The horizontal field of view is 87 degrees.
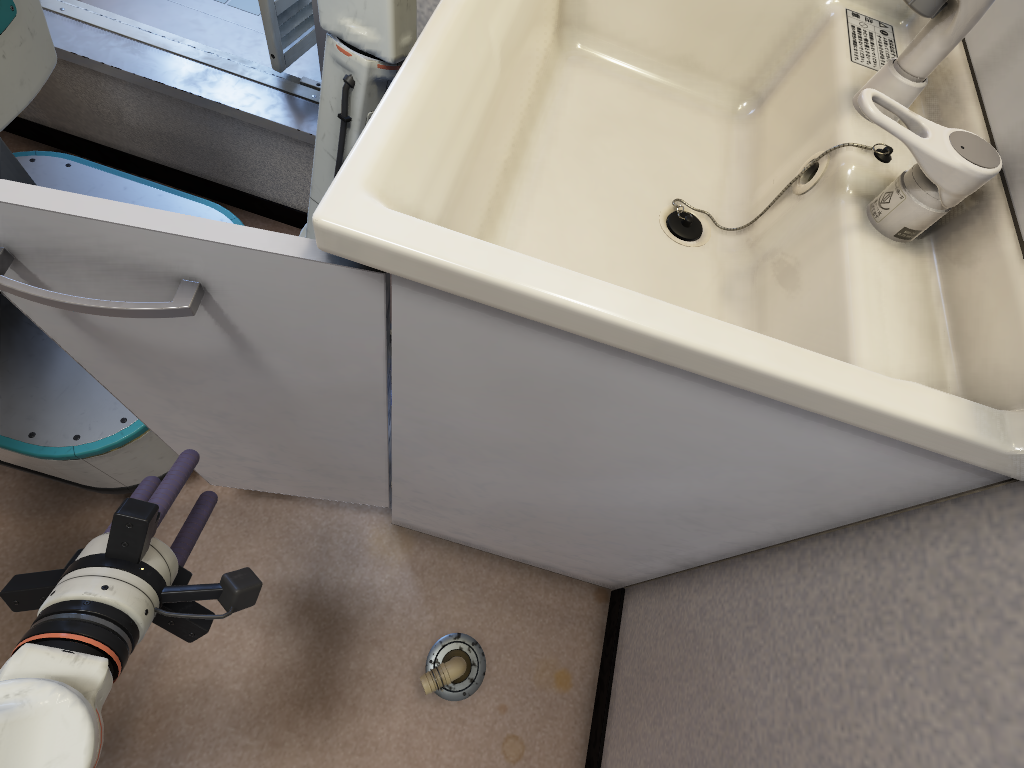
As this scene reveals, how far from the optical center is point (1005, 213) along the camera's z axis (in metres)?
0.42

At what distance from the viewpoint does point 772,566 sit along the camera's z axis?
606 millimetres

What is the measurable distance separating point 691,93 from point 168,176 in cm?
115.0

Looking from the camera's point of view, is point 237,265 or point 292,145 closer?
point 237,265

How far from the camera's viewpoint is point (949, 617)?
391mm

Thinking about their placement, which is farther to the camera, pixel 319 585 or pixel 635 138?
pixel 319 585

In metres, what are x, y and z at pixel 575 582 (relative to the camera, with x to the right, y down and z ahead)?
(0.123, 0.385, 1.046)

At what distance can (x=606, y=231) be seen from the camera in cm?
59.2

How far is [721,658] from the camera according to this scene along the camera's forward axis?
64.5 cm

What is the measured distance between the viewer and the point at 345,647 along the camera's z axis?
0.92 meters

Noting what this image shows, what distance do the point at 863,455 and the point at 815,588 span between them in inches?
7.98

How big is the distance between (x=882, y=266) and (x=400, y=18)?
49.4 centimetres

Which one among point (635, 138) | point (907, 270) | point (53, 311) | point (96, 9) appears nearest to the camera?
point (53, 311)

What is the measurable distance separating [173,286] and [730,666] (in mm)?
677

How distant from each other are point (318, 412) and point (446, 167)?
30.1cm

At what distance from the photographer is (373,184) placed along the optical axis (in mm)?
338

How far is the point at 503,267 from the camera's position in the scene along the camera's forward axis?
324 mm

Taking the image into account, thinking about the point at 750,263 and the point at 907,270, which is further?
the point at 750,263

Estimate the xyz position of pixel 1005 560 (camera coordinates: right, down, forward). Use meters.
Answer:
(0.335, 0.120, 0.366)

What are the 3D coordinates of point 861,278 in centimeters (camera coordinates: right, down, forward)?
(28.8, -8.7, 44.5)

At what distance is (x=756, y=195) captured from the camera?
2.055ft

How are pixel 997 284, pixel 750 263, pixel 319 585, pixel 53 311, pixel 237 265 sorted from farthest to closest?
1. pixel 319 585
2. pixel 750 263
3. pixel 53 311
4. pixel 997 284
5. pixel 237 265

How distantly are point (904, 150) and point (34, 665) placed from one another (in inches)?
31.40
